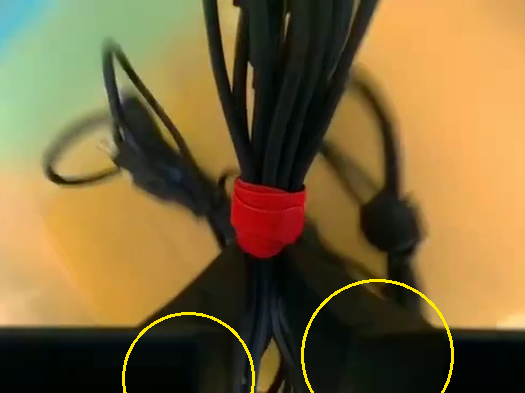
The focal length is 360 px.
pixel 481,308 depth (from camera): 14.5 cm
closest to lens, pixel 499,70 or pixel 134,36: pixel 499,70
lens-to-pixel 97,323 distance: 16.3 cm
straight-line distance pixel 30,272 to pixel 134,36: 13.3 cm
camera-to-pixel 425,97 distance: 15.5 cm
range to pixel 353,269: 15.1 cm
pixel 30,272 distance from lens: 17.2 cm
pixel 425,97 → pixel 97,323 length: 18.0 cm
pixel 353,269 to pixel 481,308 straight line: 4.9 cm
